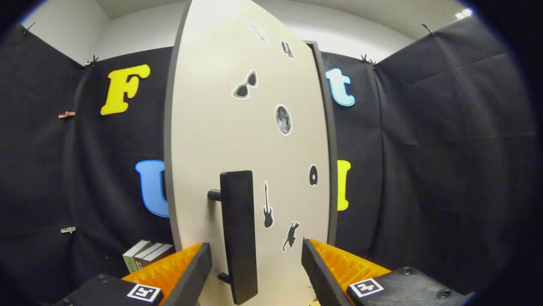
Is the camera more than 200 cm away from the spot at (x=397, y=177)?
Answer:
no
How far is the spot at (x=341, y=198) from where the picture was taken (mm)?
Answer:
approx. 1005 mm
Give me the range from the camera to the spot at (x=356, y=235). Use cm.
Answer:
approx. 102.3 cm
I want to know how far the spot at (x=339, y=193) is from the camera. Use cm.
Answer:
approx. 100.5 cm
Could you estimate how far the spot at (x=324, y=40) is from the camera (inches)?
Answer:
approx. 42.7 in
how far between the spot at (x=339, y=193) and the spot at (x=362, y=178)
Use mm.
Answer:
approx. 177 mm
